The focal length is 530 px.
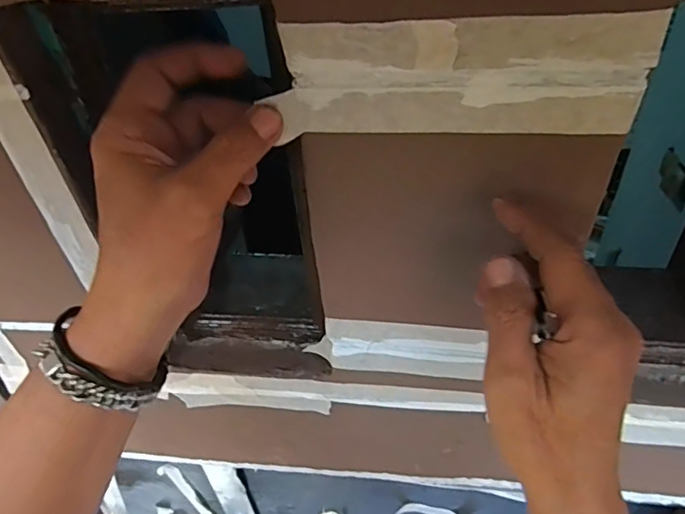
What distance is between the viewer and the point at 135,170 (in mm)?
244

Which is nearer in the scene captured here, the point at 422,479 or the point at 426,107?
the point at 426,107

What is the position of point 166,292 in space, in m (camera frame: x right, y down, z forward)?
(-0.082, 0.016, 0.246)

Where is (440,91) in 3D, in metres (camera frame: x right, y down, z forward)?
(0.047, -0.080, 0.258)

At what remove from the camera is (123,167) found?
24.5cm

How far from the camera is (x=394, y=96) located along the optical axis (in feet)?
0.859

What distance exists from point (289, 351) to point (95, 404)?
219 millimetres

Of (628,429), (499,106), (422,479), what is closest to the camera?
(499,106)

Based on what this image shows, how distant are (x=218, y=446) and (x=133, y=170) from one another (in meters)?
0.396

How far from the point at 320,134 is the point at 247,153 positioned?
0.047 meters

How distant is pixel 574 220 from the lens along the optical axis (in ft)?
0.971

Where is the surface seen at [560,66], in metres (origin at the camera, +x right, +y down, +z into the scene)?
(0.097, -0.085, 0.239)

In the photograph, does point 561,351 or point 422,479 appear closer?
point 561,351

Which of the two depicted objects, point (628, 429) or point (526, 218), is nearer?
point (526, 218)

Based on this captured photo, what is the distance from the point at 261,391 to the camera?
1.495ft

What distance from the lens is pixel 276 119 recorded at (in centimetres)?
26.3

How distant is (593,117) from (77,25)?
291 millimetres

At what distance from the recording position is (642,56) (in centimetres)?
23.1

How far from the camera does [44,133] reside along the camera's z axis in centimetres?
30.1

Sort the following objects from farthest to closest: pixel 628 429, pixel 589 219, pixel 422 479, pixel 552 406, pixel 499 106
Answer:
pixel 422 479
pixel 628 429
pixel 589 219
pixel 499 106
pixel 552 406

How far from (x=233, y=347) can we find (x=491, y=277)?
0.912ft

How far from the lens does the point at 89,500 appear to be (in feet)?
0.946

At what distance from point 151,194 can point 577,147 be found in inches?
8.25
